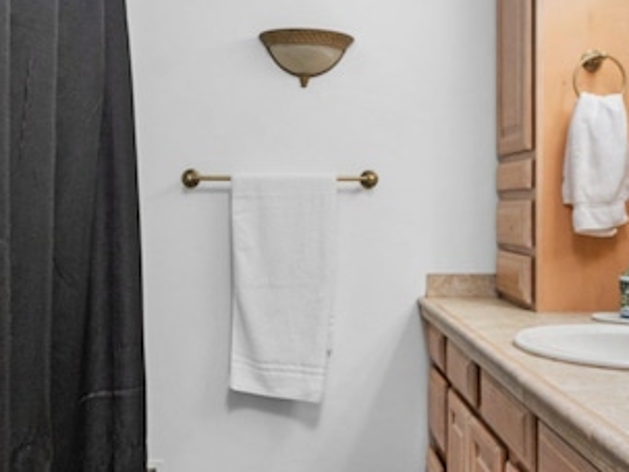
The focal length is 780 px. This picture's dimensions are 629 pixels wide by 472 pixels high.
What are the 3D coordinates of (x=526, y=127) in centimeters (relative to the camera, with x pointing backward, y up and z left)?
(-240, 34, -66)

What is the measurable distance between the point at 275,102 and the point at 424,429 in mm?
1246

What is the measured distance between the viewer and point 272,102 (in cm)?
267

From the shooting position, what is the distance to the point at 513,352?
1.70m

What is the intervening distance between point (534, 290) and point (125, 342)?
1.21 m

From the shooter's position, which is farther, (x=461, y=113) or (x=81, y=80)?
(x=461, y=113)

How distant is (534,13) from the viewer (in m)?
2.36

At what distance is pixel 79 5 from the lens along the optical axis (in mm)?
1856

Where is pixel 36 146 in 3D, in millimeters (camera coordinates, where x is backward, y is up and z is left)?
(-1543, 177, 547)

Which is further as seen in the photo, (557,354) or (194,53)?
(194,53)

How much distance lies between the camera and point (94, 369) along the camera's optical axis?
1.92 m

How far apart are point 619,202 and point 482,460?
88 centimetres

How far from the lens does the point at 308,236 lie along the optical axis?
264 cm

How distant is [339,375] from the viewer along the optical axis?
273 centimetres

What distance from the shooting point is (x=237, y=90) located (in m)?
2.67

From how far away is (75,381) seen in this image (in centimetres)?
185

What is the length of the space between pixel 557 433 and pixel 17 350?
0.99m

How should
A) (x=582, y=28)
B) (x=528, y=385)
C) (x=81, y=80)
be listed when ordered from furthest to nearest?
1. (x=582, y=28)
2. (x=81, y=80)
3. (x=528, y=385)

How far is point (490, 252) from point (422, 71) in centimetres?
67

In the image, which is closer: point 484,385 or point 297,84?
point 484,385

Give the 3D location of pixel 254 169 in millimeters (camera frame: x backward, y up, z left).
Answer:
(-2684, 230, 206)

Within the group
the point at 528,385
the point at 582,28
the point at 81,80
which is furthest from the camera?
the point at 582,28

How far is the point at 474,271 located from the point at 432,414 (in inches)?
20.1
